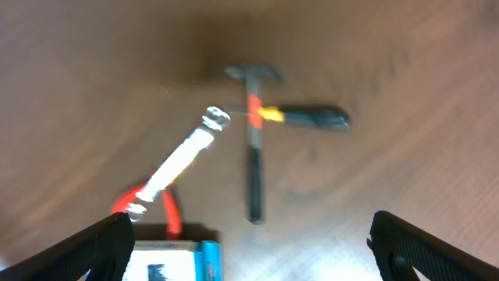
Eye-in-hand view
How wide do my fingers need to spread to hold the yellow-and-grey screwdriver?
about 0.025 meters

how long is the yellow-and-grey screwdriver
about 0.103 meters

How far away from the viewer does the orange label sit?
about 0.304 meters

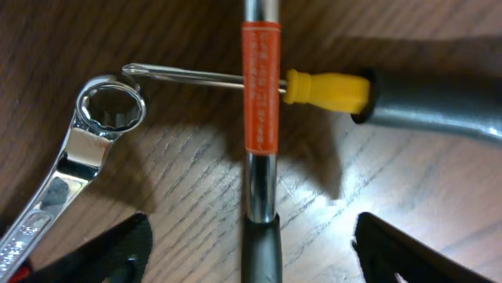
how long is the orange label
about 0.037 meters

How far away from the viewer does the wrench sit?
about 0.081 meters

